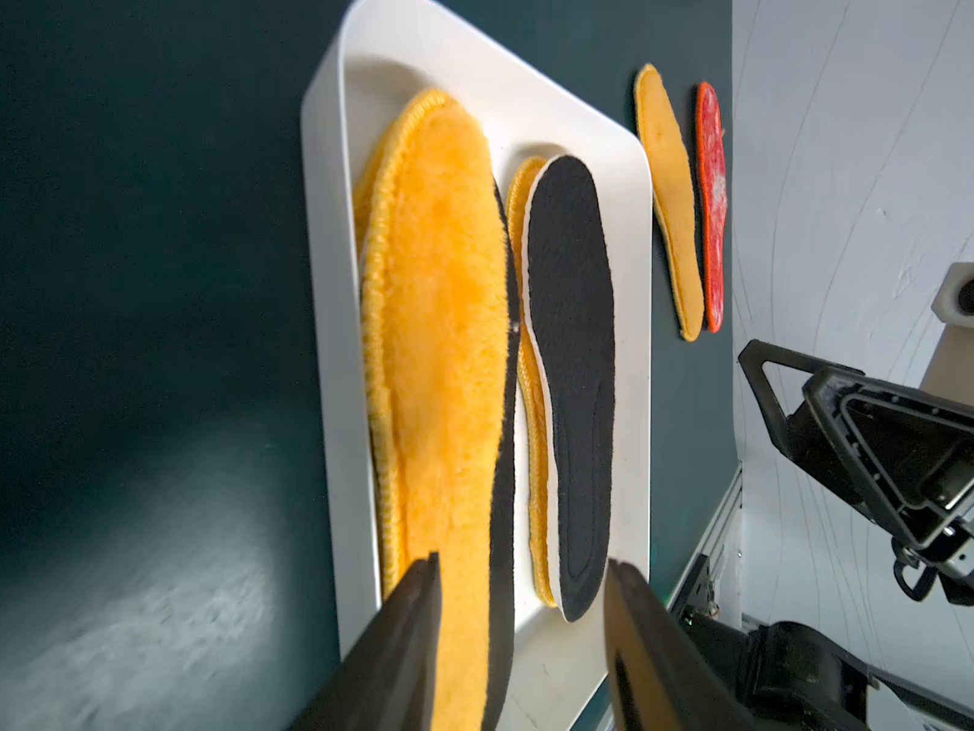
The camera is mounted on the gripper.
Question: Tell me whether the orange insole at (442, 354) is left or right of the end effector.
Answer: For the orange insole at (442, 354), it's left.

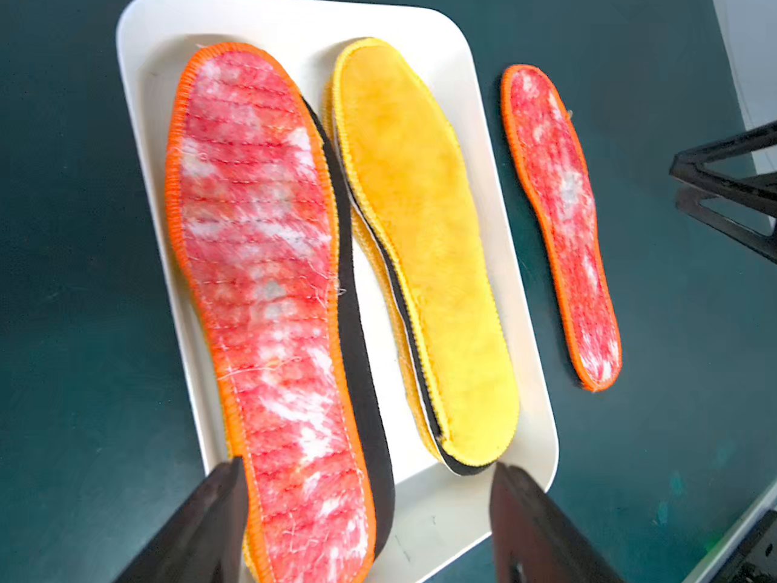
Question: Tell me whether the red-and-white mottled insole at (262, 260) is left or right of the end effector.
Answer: For the red-and-white mottled insole at (262, 260), it's left.

